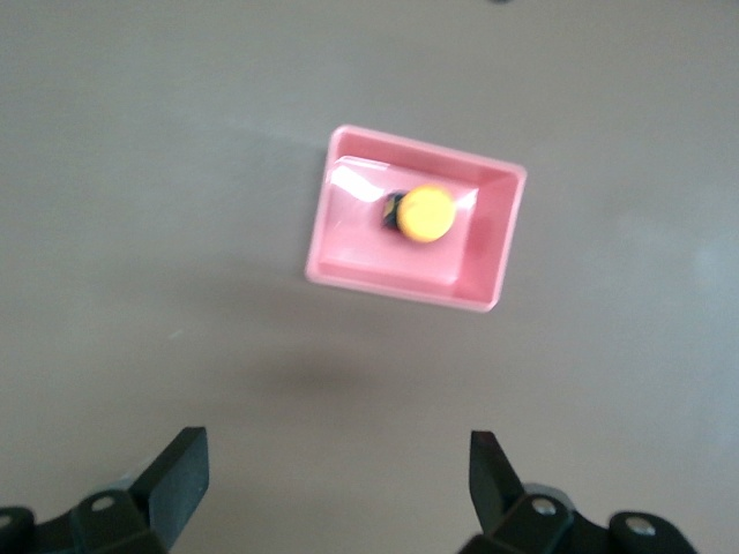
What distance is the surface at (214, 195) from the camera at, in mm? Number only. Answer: 362
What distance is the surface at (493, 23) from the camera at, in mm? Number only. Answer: 382
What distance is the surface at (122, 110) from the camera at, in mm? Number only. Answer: 343
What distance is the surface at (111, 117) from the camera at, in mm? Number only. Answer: 342
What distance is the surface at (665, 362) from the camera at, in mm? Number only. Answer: 455
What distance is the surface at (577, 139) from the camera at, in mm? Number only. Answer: 408
